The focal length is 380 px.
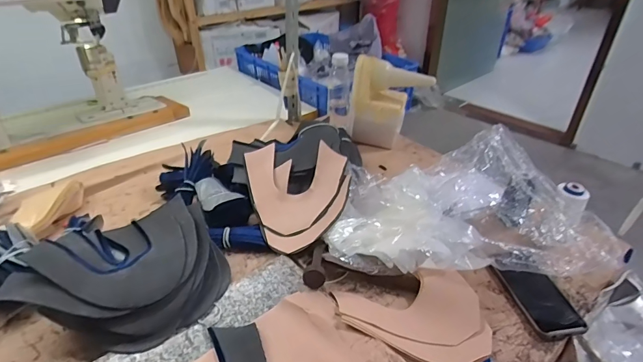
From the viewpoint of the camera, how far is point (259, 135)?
93.1cm

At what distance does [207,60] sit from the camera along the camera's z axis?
7.085 feet

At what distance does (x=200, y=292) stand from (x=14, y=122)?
33.75 inches

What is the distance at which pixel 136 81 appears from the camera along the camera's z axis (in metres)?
2.222

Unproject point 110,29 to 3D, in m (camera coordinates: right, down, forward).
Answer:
(-1.139, -0.816, 2.030)

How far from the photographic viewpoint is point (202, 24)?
208.4 centimetres

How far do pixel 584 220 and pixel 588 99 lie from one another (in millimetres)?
2235

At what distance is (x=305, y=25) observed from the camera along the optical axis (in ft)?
8.188

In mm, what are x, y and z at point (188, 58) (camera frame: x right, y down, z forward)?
(-764, -704, 2160)

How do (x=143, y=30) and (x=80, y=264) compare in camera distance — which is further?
(x=143, y=30)

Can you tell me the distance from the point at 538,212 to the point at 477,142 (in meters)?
0.175

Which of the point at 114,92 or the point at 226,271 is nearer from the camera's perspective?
the point at 226,271

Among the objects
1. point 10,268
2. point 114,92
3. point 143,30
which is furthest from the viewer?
point 143,30

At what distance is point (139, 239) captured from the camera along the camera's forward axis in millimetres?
585

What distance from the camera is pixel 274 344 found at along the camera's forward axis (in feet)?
1.567

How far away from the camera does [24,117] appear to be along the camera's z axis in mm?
1037

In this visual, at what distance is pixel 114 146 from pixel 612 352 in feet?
3.455

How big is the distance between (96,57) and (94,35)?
53 mm

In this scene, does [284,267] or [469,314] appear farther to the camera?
[284,267]

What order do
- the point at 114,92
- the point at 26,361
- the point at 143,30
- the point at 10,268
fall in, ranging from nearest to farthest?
the point at 26,361 < the point at 10,268 < the point at 114,92 < the point at 143,30

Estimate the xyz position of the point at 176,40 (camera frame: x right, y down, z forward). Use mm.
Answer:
(-831, -805, 2161)

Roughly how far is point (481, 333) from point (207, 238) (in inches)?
16.61

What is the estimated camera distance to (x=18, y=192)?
2.440 ft
